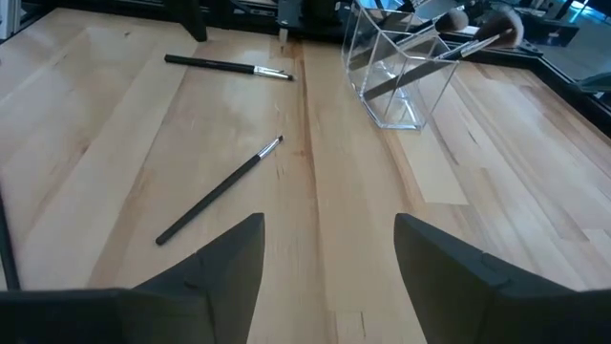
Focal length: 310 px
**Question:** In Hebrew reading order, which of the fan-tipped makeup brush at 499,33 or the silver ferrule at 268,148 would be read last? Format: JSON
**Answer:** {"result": "the silver ferrule"}

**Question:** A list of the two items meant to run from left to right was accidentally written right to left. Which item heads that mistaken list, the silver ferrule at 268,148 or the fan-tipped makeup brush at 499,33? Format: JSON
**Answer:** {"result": "the fan-tipped makeup brush"}

